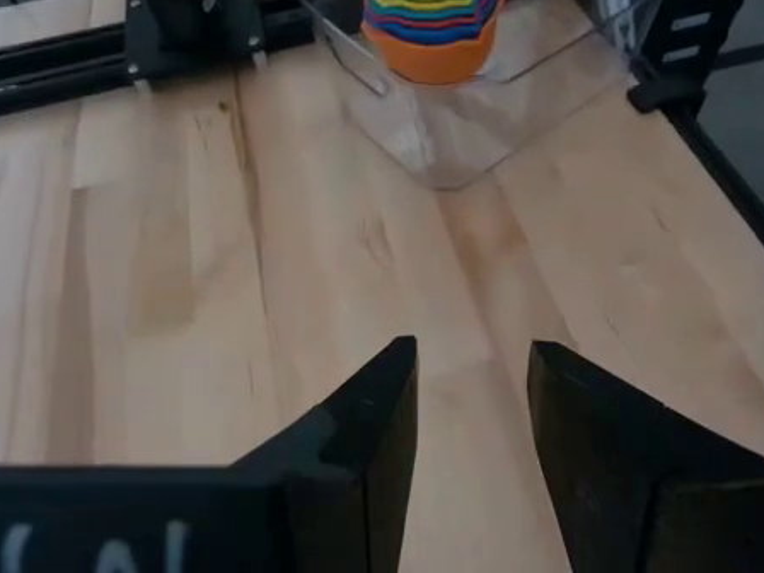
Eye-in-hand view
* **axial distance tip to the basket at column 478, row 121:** 37.3cm
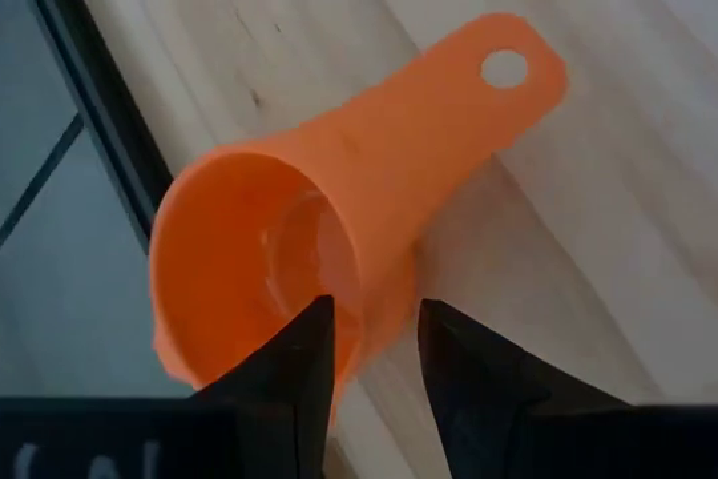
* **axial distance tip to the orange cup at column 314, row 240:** 5.9cm
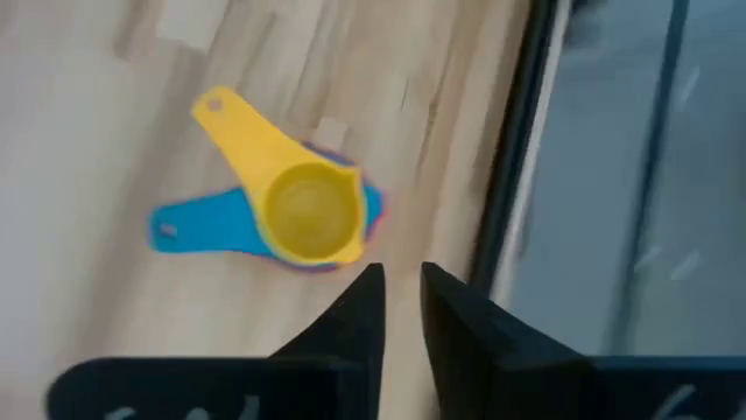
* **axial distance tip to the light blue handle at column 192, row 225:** 11.3cm
